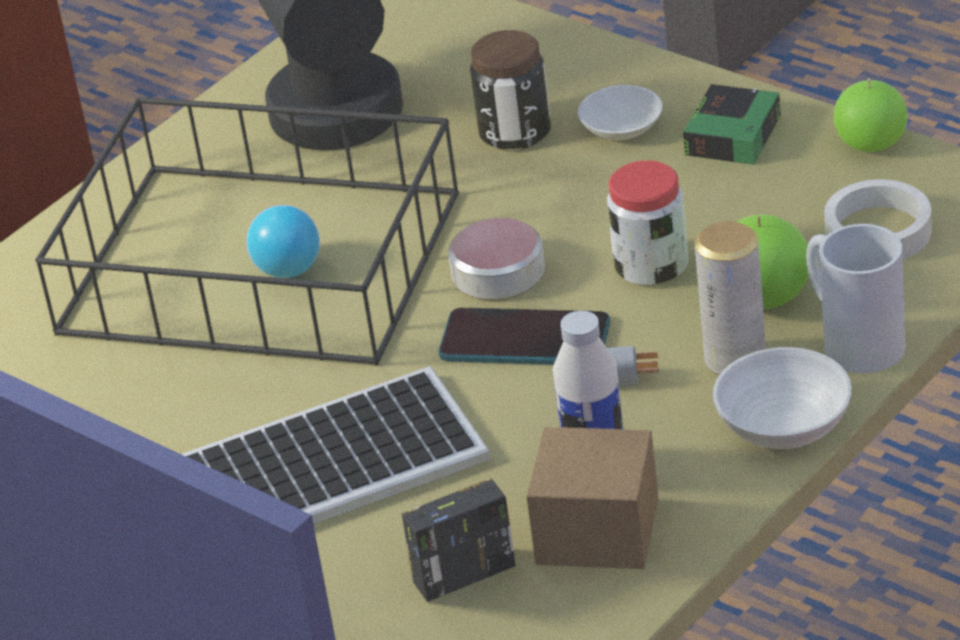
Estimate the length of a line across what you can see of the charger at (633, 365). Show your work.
Real size ≈ 3.3 cm
Endpoints: (632, 346), (635, 385)
Size in pixels = √((635 − 632)² + (385 − 346)²) = 39 px
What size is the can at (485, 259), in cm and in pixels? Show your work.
Real size ≈ 8.3 cm
Endpoints: (450, 265), (542, 252)
Size in pixels = √((542 − 450)² + (265 − 252)²) = 93 px
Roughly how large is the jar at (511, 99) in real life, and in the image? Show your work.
Real size ≈ 11.3 cm
Endpoints: (502, 31), (518, 149)
Size in pixels = √((518 − 502)² + (149 − 31)²) = 119 px
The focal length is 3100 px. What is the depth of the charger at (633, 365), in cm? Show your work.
Distance from the camera = focal length × real size / size in pixels = 3100 × 3.3 / 39 = 262.3 cm
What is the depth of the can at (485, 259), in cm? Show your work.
Distance from the camera = focal length × real size / size in pixels = 3100 × 8.3 / 93 = 276.7 cm
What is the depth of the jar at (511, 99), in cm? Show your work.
Distance from the camera = focal length × real size / size in pixels = 3100 × 11.3 / 119 = 294.4 cm
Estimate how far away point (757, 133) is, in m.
2.89
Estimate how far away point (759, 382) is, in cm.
262.5
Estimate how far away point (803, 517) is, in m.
3.71
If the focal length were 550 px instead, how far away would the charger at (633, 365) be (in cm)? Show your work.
Distance from the camera = focal length × real size / size in pixels = 550 × 3.3 / 39 = 46.5 cm
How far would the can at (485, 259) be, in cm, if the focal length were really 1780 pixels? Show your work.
Distance from the camera = focal length × real size / size in pixels = 1780 × 8.3 / 93 = 158.9 cm
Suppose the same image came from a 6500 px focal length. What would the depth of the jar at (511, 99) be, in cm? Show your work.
Distance from the camera = focal length × real size / size in pixels = 6500 × 11.3 / 119 = 617.2 cm
